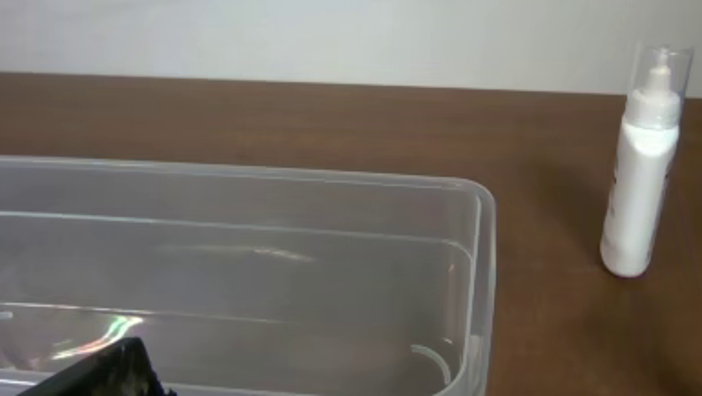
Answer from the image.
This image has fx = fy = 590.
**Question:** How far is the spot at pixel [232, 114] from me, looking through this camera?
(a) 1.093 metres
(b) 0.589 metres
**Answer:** b

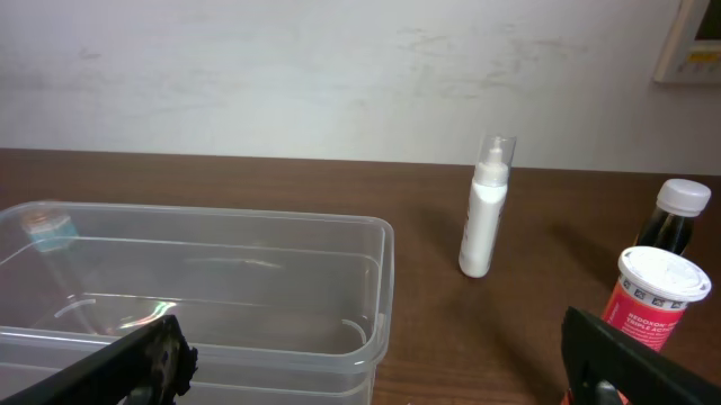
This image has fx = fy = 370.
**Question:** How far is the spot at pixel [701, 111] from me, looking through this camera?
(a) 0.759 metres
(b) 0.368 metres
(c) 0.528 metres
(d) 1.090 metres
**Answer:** c

